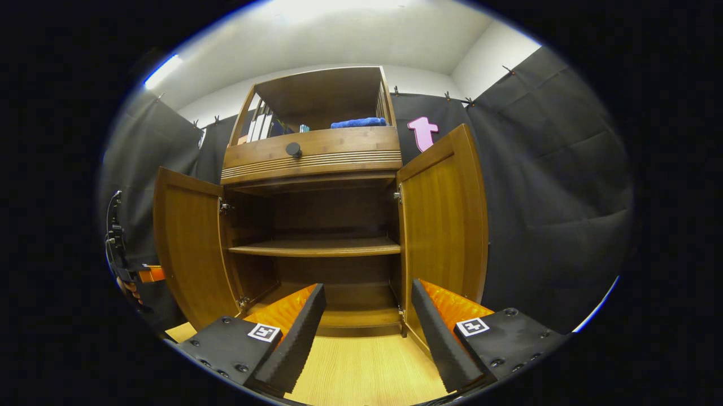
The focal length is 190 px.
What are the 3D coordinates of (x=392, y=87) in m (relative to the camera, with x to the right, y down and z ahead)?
(0.223, -1.032, 1.077)

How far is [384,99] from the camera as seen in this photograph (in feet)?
1.898

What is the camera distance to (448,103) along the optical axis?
103.2 centimetres

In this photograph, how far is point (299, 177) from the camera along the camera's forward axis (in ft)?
1.516

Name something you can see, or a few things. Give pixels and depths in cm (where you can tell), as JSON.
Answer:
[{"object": "tabletop", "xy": [367, 372]}, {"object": "cabinet", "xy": [316, 163], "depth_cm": 45.6}]

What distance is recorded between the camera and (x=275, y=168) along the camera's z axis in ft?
1.490

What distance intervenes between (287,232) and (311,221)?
0.135 metres

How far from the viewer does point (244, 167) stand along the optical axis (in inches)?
17.80

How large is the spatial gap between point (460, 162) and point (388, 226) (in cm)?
57.2

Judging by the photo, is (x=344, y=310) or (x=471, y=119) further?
(x=471, y=119)

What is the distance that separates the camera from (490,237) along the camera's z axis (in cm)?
89.5

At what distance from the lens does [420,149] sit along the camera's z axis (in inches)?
37.63

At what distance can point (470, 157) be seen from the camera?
7.49 inches

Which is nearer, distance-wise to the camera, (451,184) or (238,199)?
(451,184)

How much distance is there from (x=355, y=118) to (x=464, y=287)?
983 mm

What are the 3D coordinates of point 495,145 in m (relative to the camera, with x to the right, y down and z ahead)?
(0.840, -0.441, 0.859)

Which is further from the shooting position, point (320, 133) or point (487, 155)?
point (487, 155)

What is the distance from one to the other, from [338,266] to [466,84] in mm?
2558
